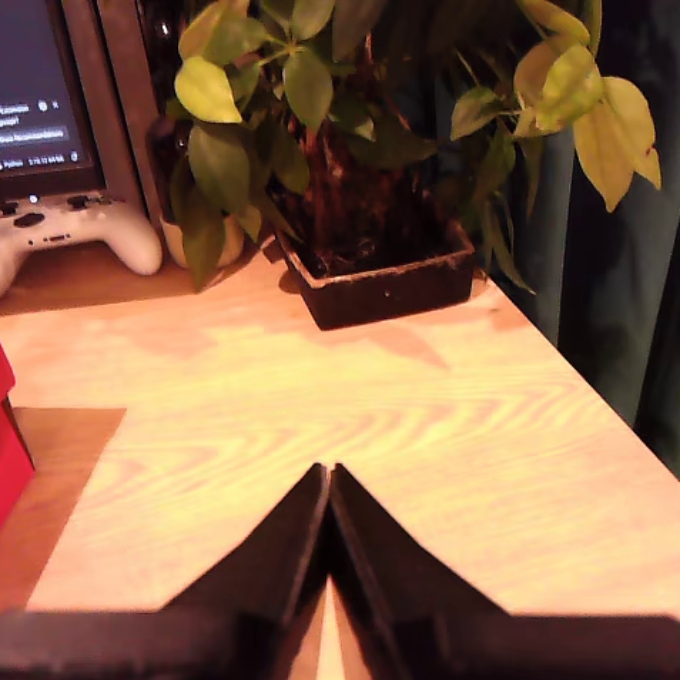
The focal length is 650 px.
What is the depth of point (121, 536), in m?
0.322
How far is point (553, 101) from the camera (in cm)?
32.9
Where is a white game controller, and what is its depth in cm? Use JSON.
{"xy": [86, 220], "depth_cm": 53.2}
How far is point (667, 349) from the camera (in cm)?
72.7
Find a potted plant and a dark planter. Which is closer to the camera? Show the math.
Potted plant: at (307, 107), depth ≈ 35.5 cm
Dark planter: at (434, 284), depth ≈ 44.9 cm
Comparison: 35.5 < 44.9
Answer: potted plant
